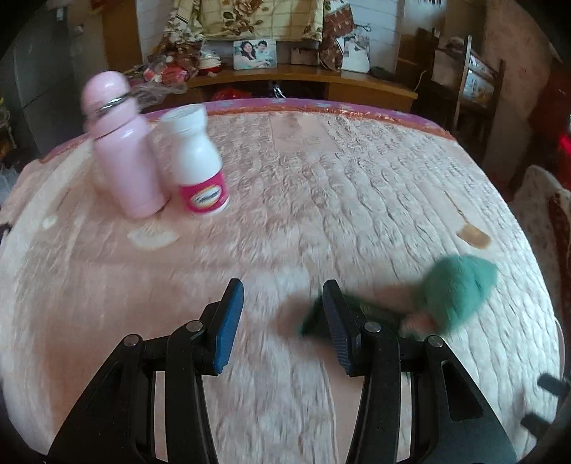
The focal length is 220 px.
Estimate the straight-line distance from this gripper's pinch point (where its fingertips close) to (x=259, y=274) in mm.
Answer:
48

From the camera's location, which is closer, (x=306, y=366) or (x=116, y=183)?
(x=306, y=366)

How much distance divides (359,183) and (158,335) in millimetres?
261

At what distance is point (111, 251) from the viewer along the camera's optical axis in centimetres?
18.3

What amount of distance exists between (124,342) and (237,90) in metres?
1.316

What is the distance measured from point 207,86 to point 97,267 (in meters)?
1.214

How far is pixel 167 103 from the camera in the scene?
932mm

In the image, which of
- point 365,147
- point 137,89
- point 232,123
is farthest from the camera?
point 137,89

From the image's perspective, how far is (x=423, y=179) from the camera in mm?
265

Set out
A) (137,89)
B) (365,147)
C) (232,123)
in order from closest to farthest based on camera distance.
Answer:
(365,147)
(232,123)
(137,89)

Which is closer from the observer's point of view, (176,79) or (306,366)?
(306,366)

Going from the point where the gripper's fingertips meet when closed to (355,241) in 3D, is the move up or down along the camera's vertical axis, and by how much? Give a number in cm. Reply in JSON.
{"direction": "up", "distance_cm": 2.7}

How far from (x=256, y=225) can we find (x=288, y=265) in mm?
53

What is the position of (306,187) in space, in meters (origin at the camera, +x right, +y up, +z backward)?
(0.027, 0.051, -0.243)

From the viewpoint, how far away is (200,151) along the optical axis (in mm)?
167

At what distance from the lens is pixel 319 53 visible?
0.907 metres

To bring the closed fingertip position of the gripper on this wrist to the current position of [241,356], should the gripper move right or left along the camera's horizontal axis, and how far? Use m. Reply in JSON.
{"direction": "left", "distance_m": 0.028}

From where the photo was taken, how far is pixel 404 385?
0.119 m

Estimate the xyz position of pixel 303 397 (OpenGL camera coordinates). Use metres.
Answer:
(0.014, -0.108, -0.115)

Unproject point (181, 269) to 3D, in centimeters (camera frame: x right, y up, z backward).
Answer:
(-8.7, -3.2, -17.5)

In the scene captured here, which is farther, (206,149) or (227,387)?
(206,149)

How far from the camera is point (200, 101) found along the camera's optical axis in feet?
3.240

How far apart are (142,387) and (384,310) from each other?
0.166 meters

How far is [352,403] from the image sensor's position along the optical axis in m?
0.110

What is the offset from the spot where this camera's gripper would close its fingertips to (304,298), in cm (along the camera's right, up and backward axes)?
(1.8, -1.5, -3.2)

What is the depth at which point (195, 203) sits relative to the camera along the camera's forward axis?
0.639 feet

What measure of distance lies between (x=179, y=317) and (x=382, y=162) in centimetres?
31.4
